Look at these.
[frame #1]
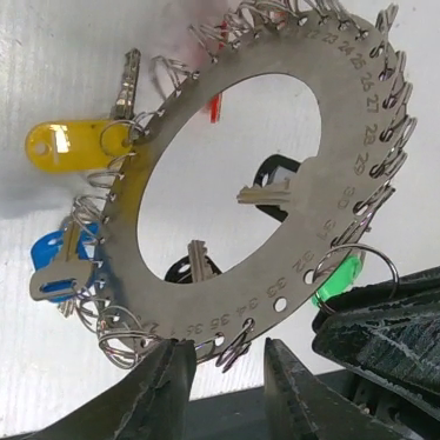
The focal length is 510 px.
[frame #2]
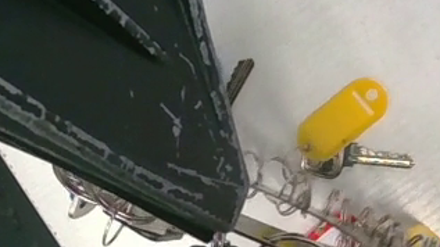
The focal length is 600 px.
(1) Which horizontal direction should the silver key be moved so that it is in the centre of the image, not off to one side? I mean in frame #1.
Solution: right
